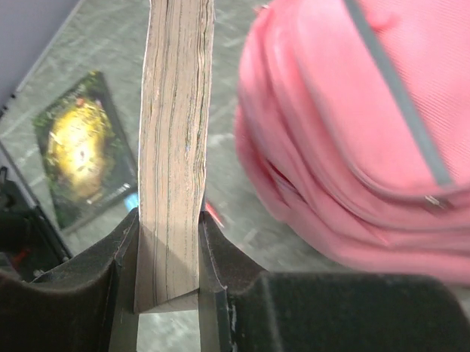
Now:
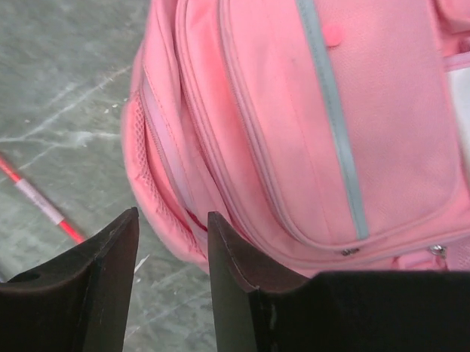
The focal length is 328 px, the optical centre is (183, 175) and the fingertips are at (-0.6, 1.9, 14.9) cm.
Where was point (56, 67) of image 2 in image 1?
[205, 96]
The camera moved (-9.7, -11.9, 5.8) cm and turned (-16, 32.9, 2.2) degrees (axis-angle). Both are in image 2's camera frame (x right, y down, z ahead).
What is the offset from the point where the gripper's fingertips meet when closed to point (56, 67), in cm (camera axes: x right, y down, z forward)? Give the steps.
In image 1: (205, 96)
Lens distortion: small
With the camera's turn undone = (205, 96) rotated by (16, -32.9, -2.2) degrees = (-18, -32)
Parallax in y = -32 - 67 = -99 px
Pixels from centre = -32 - 175 = -207 px
Depth = (focal length × move down - pixels from centre × move ahead) / parallax = (328 × (-11.9) - (-207) × 5.8) / (-99) = (-3903.2 - (-1200.6)) / (-99) = -2702.6 / (-99) = 27.3 cm
Right of the camera ≈ -10.7 cm
Down from the camera ≈ -9.1 cm
From the fingertips = (right, down, depth) - fingertips = (-10.7, -9.1, 27.3) - (-0.6, 1.9, 14.9) = (-10.1, -11.0, 12.4) cm
Would the fingertips close on that exact spot? no
